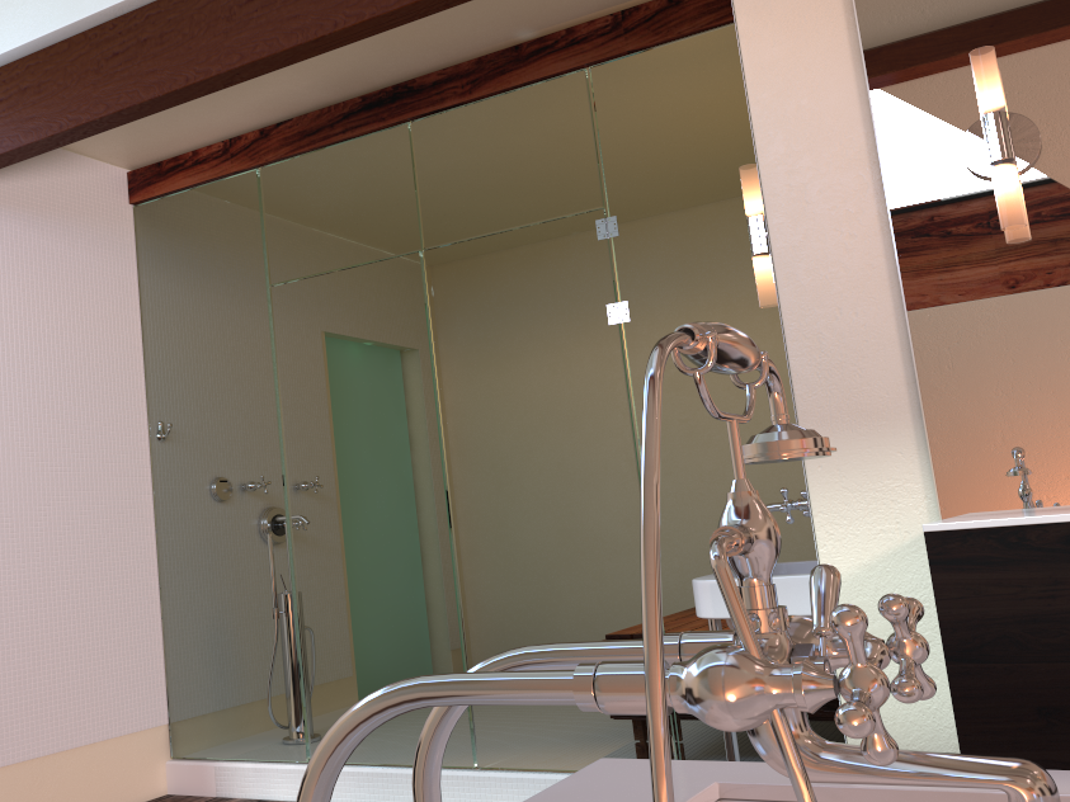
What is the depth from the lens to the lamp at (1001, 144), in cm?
201.2
